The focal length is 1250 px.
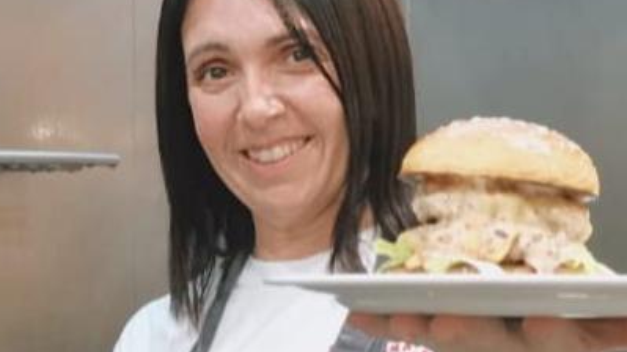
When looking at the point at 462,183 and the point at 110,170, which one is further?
the point at 110,170

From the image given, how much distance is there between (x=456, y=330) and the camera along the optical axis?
776mm

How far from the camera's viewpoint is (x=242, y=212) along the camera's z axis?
4.57 feet

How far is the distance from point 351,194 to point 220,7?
0.22m

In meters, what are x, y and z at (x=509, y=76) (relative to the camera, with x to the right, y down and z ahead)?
(0.41, -0.21, 2.61)

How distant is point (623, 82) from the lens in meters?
2.33

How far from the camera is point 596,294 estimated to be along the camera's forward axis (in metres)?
0.70

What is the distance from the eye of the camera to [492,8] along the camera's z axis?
267 centimetres

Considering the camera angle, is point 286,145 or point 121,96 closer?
point 286,145

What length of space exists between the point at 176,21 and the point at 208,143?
0.47 feet

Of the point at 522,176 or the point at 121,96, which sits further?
the point at 121,96

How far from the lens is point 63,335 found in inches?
94.4

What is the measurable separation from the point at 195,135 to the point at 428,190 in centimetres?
34

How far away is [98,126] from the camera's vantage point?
2.45 meters

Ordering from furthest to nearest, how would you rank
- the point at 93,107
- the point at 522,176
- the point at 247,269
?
the point at 93,107 → the point at 247,269 → the point at 522,176

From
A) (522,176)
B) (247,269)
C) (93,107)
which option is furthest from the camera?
(93,107)

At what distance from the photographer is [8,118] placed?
2.32 m

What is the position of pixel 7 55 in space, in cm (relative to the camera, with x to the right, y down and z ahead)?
(-57, -22, 231)

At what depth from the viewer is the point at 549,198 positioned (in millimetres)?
1080

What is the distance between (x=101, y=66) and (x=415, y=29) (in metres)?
0.78

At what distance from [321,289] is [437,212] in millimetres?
393

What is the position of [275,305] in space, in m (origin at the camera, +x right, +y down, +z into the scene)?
(-0.04, 0.14, 1.31)

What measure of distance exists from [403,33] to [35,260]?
130 cm
